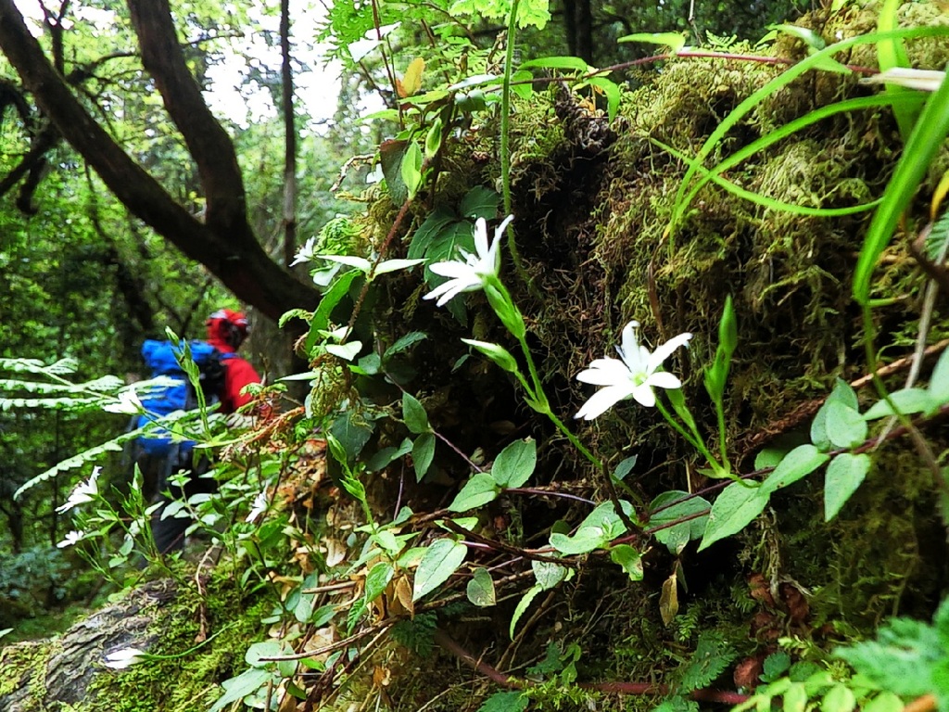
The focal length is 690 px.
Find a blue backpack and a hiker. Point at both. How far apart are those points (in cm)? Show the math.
Blue backpack: at (176, 389), depth: about 309.3 cm
Hiker: at (183, 398), depth: about 308.3 cm
Offset across the image: about 5.1 cm
Depth offset = 309.3 - 308.3 = 1.0 cm
Distance = sqrt(offset across the image^2 + depth offset^2) = sqrt(5.1^2 + 1.0^2) = 5.2 cm
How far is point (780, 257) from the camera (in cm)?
77.6
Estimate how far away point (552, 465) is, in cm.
108.4
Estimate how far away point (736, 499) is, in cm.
67.5
